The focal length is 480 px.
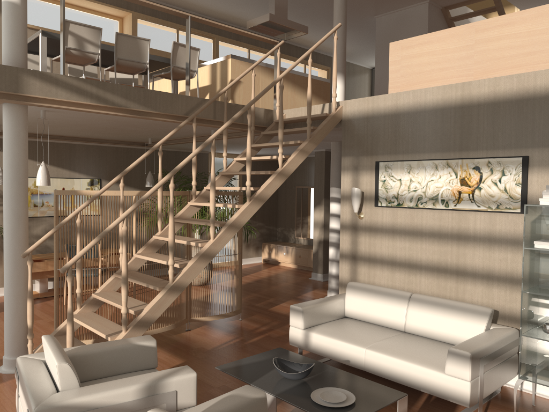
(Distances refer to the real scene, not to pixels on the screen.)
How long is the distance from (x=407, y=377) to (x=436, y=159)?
210 cm

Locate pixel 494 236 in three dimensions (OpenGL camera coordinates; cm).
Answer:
(196, -27, -424)

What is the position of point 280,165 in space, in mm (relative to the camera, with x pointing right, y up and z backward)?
(63, 412, -4841)

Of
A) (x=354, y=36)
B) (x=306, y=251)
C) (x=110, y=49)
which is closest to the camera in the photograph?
(x=110, y=49)

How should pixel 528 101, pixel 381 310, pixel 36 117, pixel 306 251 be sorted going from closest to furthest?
pixel 528 101 < pixel 381 310 < pixel 36 117 < pixel 306 251

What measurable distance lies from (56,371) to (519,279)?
363 centimetres

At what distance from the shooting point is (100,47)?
18.0ft

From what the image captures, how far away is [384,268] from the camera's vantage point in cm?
508

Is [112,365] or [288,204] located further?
[288,204]

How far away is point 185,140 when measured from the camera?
7726mm

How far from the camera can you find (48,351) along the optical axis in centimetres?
281

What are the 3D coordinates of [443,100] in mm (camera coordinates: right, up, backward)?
(1619, 1017, -4565)

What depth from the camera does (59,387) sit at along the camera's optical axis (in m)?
2.60

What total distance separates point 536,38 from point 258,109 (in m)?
3.11

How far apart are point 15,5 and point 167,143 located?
404 centimetres

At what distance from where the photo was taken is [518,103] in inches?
160

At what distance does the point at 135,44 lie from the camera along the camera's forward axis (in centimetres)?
577

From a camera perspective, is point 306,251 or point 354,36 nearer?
point 306,251

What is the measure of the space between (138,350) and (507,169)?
11.0 ft

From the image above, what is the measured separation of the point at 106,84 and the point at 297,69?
7.32 meters

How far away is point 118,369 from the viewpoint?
3.29 meters

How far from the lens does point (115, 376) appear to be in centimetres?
324

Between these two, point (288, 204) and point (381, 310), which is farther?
point (288, 204)
